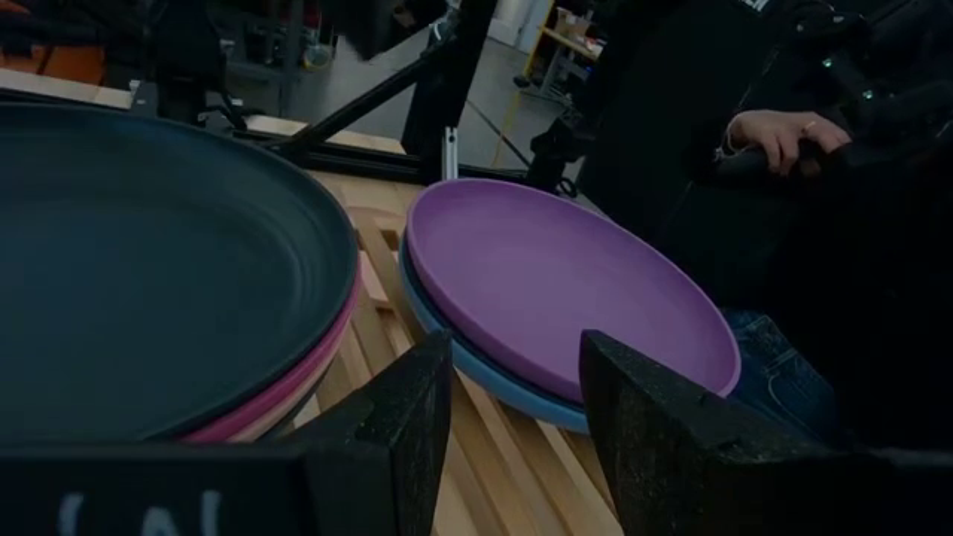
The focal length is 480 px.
Before grasping, in my camera's picture, do I need to go up or down to point straight at the magenta plate near (306,378)?

Down.

The magenta plate near (306,378): how far in front of the fingers, along the direction the hand points? (Unit: cm)

Roughly 3.2 centimeters.

Relative to my fingertips, how far to the side is the blue plate near (492,378)? (Unit: cm)

Left by 0.5 centimeters.

Please report the left/right offset of the magenta plate near (306,378) from the gripper. (Unit: cm)

Left by 6.4 centimeters.

